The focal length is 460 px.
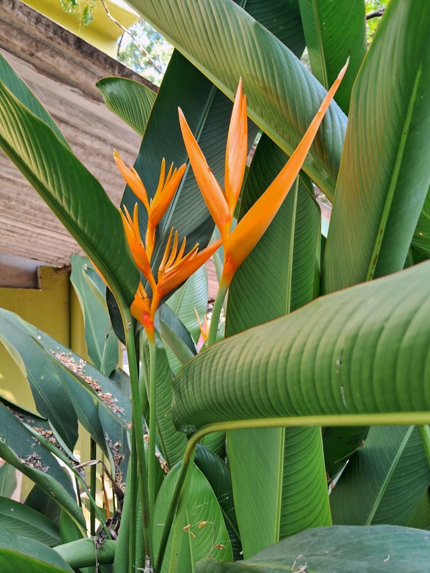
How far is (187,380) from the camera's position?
27 cm

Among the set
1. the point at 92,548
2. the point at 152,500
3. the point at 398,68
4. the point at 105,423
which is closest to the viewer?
the point at 398,68

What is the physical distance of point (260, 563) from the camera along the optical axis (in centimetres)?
31

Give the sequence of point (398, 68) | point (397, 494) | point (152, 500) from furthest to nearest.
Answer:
point (397, 494), point (152, 500), point (398, 68)

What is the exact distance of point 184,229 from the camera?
0.45 m

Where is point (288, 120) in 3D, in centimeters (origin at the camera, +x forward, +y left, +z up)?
(38, -6, 14)

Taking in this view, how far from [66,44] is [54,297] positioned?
1.54 m

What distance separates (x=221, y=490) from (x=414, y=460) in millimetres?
218

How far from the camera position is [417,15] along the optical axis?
0.89 feet

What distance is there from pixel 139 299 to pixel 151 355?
0.14 feet

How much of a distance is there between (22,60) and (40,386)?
622 millimetres

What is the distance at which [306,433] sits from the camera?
1.29 ft

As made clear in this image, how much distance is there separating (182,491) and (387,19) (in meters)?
0.35

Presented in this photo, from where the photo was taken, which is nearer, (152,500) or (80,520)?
(152,500)

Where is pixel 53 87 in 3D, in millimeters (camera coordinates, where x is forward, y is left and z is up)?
(940, 333, 410)

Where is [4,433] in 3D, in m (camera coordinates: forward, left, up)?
(0.52, 0.24, -0.17)

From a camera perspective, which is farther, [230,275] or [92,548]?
[92,548]

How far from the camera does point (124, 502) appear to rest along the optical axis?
432 millimetres

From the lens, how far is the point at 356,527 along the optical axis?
31 cm

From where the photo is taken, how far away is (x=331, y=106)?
39 centimetres

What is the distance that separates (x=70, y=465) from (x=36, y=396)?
136mm

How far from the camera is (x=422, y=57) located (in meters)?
0.29
